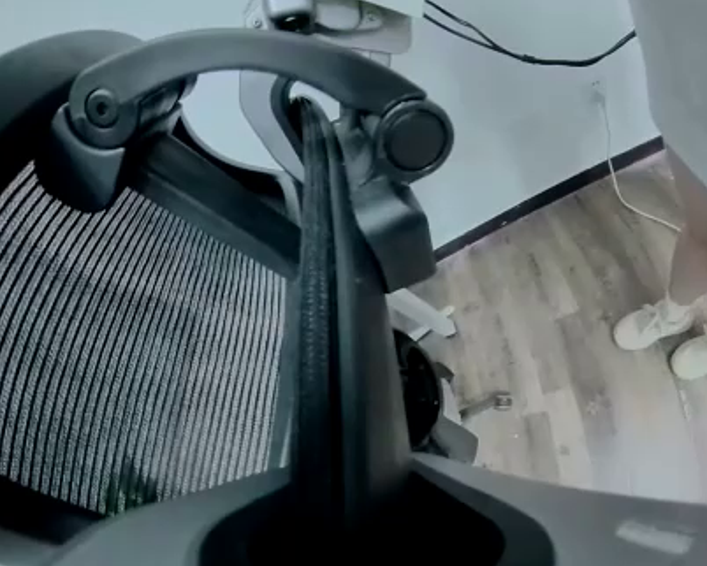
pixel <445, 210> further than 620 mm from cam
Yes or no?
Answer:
yes
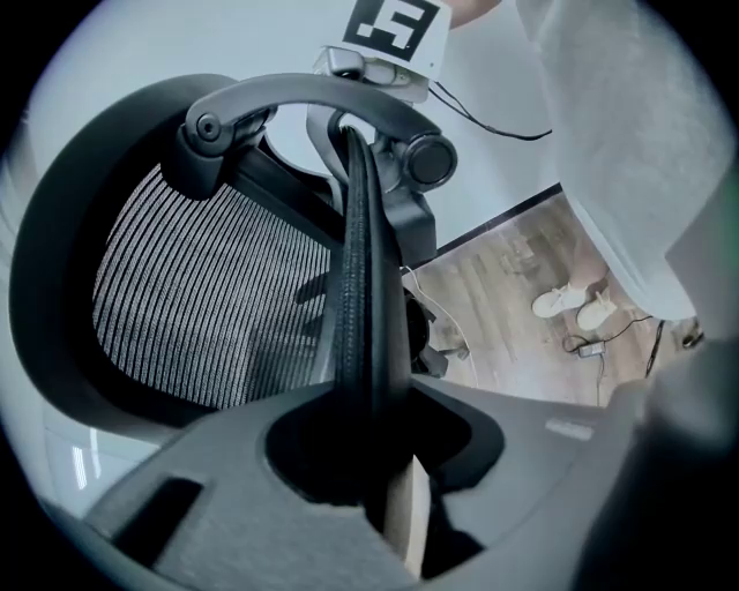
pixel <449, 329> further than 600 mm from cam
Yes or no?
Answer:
yes
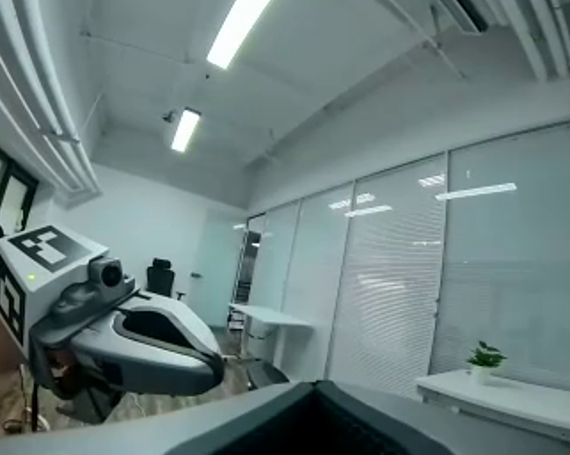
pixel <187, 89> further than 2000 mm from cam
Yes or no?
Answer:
yes
